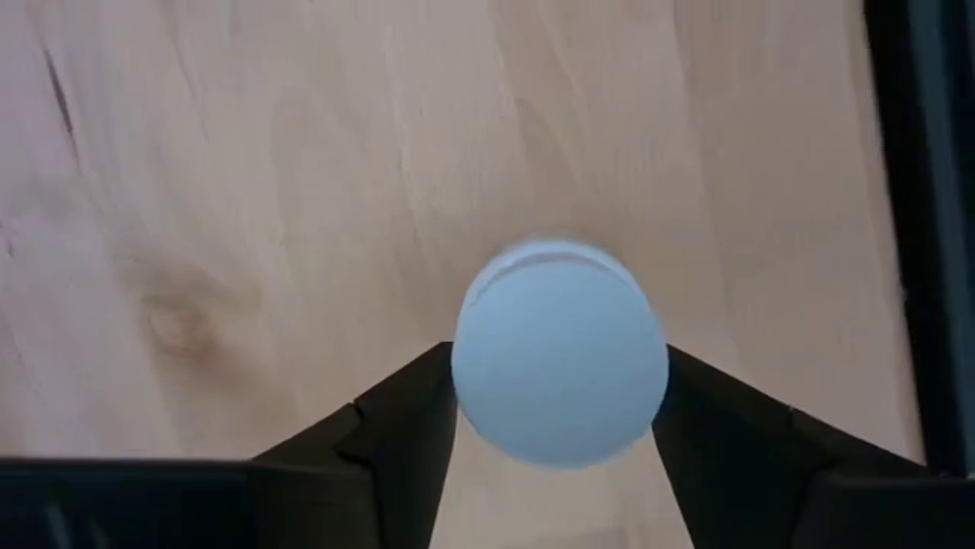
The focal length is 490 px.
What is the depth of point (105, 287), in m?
0.161
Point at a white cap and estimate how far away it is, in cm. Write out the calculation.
Pixel: (559, 348)
Opposite edges: (453, 353), (666, 353)
Apparent span = 666 - 453 = 213 px
Actual span: about 3.4 cm
Distance from the camera = focal length * actual span / apparent span = 490 * 3.4 / 213 = 7.8 cm
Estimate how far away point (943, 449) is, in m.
0.146
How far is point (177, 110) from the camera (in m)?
0.149
